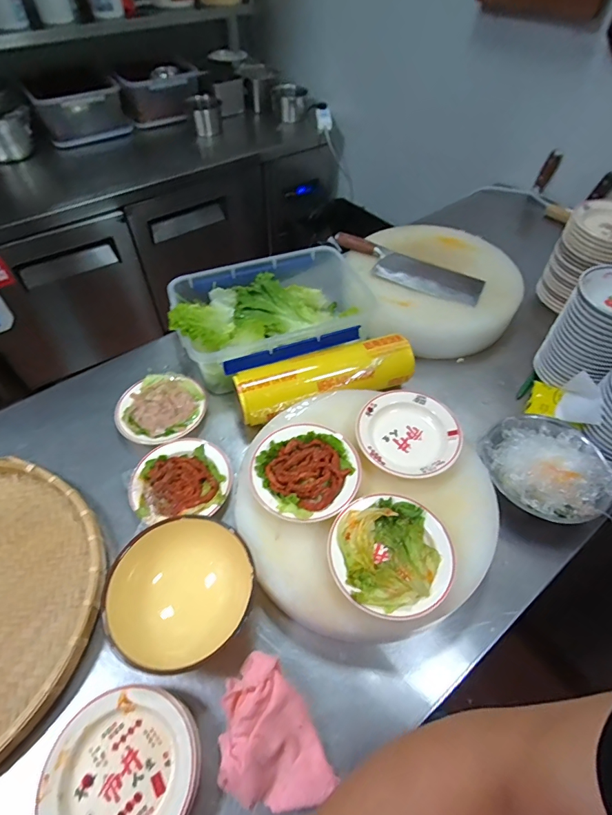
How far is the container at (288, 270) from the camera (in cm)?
88.9
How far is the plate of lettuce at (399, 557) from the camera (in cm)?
55.1
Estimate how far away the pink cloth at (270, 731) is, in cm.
48.1
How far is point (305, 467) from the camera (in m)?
0.611
